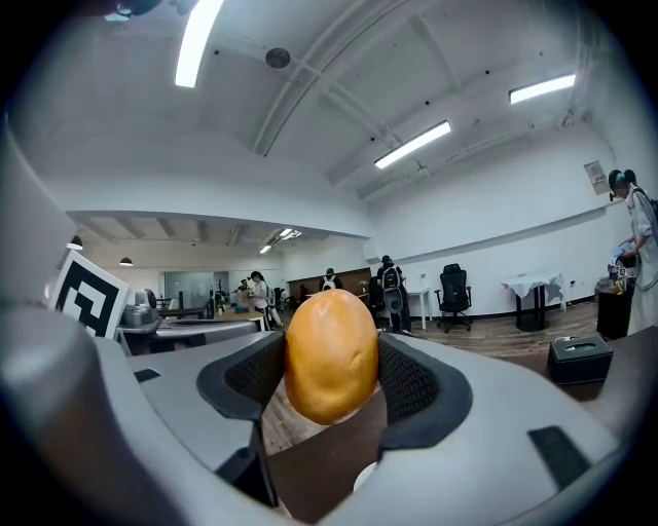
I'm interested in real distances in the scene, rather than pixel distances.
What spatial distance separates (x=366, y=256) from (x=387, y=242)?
63.5 cm

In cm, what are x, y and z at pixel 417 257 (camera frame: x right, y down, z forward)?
(198.6, -0.7, 324.8)

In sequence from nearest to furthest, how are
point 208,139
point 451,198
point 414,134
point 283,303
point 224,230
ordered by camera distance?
point 208,139
point 414,134
point 451,198
point 224,230
point 283,303

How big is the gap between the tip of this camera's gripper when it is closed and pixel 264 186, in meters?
2.70

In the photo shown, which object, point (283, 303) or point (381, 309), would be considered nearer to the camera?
point (381, 309)

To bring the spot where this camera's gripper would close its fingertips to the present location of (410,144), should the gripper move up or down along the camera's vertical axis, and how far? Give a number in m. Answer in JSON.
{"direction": "up", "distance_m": 1.643}

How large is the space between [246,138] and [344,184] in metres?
2.25

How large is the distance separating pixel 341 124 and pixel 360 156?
0.78 meters

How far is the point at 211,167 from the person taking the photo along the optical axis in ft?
5.74

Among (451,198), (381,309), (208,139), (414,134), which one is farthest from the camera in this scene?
(381,309)

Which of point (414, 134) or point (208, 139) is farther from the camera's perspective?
point (414, 134)

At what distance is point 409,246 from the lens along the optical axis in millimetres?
3322

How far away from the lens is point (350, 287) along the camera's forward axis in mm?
4866

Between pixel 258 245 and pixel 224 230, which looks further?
pixel 258 245

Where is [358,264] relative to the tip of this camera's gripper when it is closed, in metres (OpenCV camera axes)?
(0.852, 0.151, 4.476)

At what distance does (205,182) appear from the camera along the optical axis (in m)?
1.69

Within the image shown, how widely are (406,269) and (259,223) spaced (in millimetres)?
3225

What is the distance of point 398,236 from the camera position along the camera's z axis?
3.53 m

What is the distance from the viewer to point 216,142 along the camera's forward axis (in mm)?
1797

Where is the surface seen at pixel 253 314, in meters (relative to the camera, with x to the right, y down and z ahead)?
(-1.354, 1.015, 2.511)

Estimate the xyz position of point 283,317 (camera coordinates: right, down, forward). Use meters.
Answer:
(-1.665, 2.157, 5.238)

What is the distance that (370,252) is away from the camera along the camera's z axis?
3935mm

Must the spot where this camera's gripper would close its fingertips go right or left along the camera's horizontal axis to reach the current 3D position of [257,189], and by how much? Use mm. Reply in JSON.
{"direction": "left", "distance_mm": 1124}

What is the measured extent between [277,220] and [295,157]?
1.42m

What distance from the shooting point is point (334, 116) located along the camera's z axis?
1.90 meters

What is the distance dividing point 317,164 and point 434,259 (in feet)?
10.40

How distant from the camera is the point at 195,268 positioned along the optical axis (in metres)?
5.20
